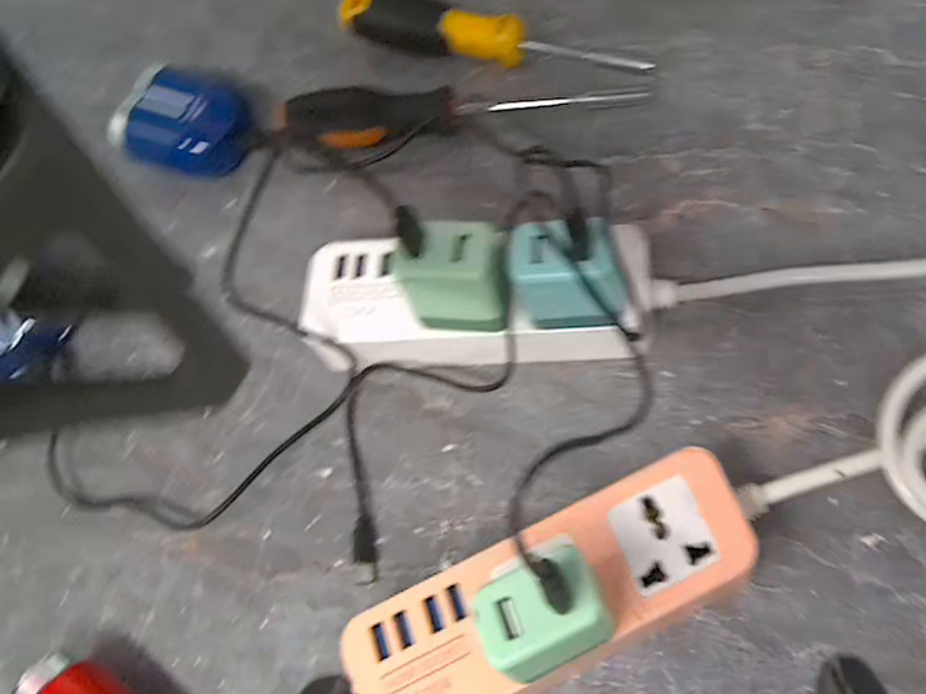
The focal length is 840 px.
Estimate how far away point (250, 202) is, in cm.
45.8
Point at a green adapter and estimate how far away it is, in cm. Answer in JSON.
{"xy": [536, 640], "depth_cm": 26.8}
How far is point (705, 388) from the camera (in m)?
0.377
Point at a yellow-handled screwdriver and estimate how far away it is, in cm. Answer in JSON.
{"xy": [393, 16], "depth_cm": 47.0}
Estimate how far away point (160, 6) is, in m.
0.543
